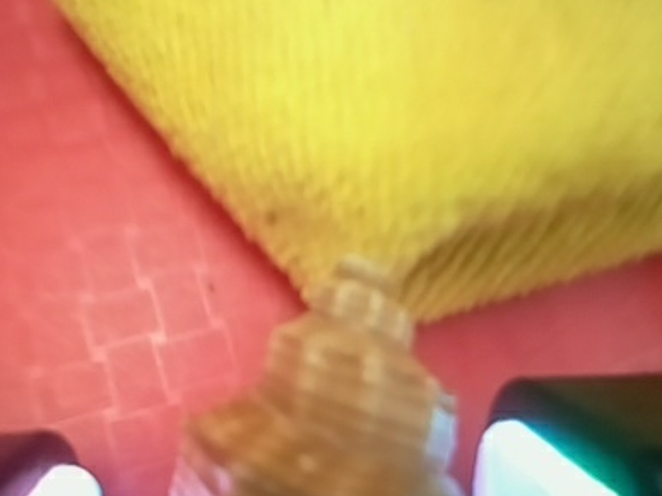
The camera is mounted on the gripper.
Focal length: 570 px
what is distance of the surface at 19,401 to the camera That's 7.8 cm.
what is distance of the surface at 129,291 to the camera That's 8.6 cm.
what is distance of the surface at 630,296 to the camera That's 10.1 cm.
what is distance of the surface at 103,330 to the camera That's 8.3 cm.
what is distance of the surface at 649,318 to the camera That's 10.0 cm.
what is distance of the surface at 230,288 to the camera That's 8.8 cm.
